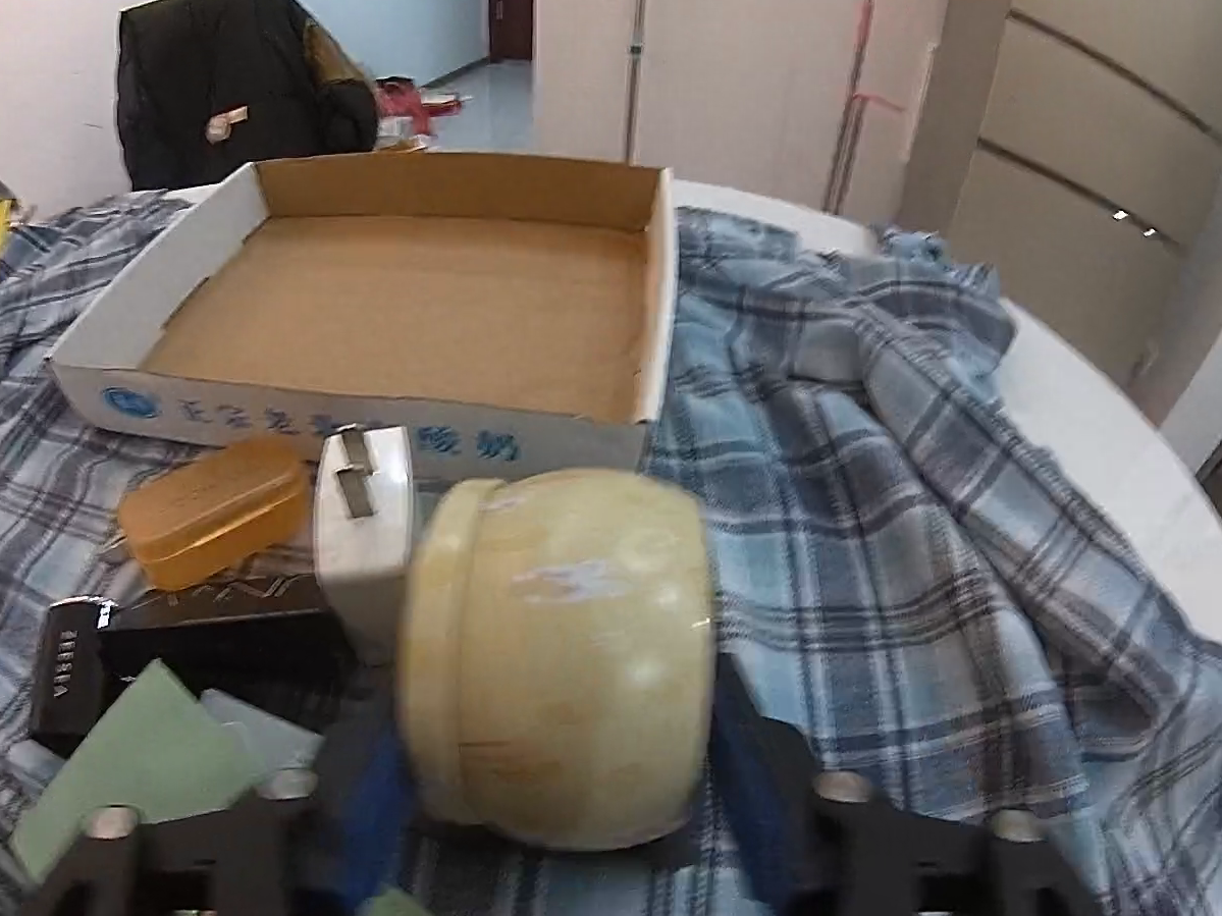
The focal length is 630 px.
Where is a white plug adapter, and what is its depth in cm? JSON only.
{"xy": [364, 538], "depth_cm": 13.4}
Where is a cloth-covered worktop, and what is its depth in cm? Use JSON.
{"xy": [1091, 426], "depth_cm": 25.1}
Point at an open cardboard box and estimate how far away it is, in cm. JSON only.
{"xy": [424, 317], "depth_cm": 26.1}
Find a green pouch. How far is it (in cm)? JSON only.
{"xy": [153, 767], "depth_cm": 11.3}
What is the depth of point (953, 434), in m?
0.19
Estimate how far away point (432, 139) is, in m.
2.36
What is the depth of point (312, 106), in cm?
110.4
